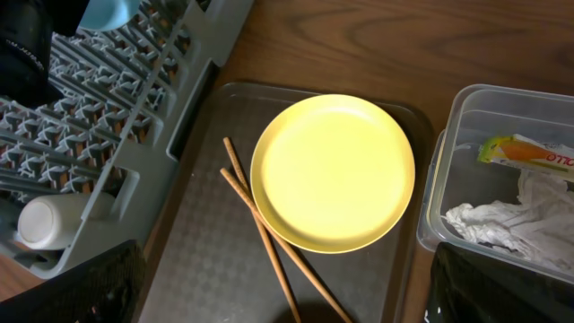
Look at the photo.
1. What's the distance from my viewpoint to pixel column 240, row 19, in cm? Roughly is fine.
approx. 45cm
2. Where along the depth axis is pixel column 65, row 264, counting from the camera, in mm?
approx. 297mm
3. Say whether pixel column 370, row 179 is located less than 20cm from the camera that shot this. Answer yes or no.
no
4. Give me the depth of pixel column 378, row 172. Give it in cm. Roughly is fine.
approx. 33cm
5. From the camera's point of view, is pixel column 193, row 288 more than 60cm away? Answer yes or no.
no
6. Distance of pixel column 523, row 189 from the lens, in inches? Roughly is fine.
approx. 11in
